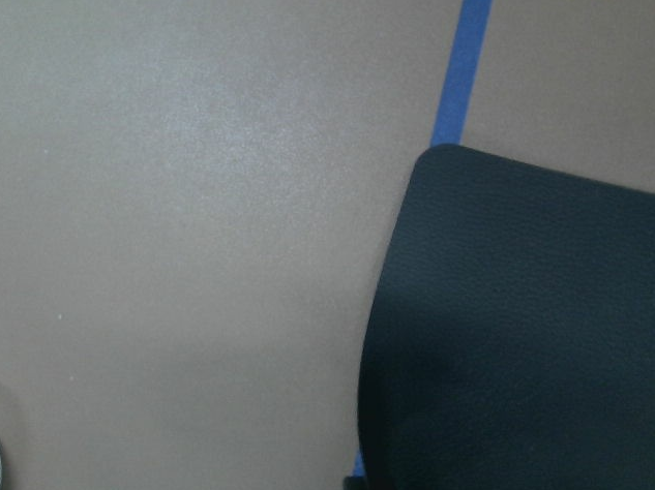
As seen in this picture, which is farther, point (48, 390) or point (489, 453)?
point (48, 390)

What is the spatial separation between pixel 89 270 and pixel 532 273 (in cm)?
18.2

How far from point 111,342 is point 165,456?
0.173ft

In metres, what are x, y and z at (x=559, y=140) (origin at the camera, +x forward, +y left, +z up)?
(0.161, -0.078, 0.035)

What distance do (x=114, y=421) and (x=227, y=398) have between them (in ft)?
0.179

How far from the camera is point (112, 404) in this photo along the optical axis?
0.664ft

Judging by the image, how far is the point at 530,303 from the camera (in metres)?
0.165

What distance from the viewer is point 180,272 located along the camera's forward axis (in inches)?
7.77

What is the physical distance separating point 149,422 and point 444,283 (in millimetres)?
132

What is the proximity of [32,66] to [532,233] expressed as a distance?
23.7 centimetres

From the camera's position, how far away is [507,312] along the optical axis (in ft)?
0.544

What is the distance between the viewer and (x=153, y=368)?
0.198 meters

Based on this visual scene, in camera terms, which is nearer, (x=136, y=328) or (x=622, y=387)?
(x=622, y=387)

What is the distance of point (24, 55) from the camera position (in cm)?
23.1

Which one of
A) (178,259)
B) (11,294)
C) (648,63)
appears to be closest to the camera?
(648,63)

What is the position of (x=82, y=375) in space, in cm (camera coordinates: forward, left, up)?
(20.8, 10.7, -5.7)

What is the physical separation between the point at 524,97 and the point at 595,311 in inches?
3.01

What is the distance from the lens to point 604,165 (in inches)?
6.13

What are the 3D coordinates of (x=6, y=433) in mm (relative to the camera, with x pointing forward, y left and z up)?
(217, 147, -86)

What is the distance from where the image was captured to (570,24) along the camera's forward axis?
0.162 meters

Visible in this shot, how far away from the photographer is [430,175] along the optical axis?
173 millimetres

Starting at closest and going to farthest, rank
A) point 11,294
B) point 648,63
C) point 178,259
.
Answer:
point 648,63 → point 178,259 → point 11,294

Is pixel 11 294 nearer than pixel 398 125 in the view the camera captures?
No
